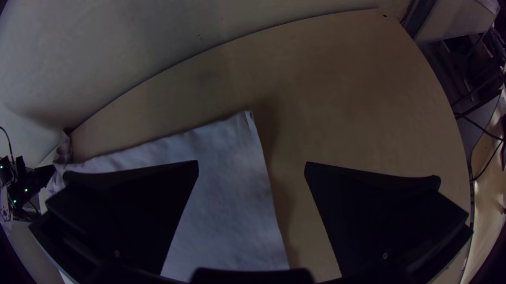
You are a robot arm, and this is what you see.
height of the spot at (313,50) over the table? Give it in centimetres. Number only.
0.0
